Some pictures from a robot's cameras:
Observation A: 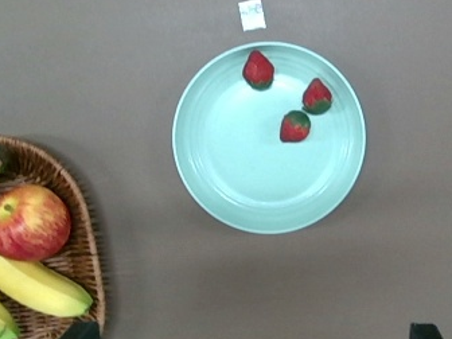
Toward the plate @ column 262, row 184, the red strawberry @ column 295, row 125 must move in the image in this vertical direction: down.
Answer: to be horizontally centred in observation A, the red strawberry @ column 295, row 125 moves left.
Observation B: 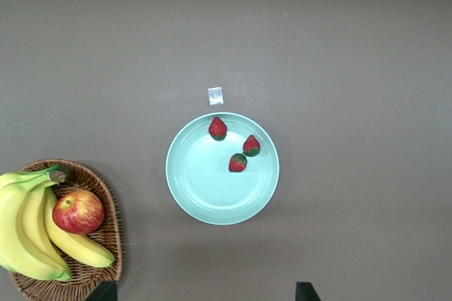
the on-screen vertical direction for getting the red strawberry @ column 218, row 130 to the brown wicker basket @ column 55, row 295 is down
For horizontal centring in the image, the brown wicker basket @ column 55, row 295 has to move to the right.
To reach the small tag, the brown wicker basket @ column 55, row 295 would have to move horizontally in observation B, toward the right.
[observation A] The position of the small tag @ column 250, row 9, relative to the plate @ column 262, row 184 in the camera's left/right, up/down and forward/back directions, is 0.012m left, 0.184m up and 0.012m back.
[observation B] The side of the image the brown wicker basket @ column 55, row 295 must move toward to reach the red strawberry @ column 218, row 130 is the right.
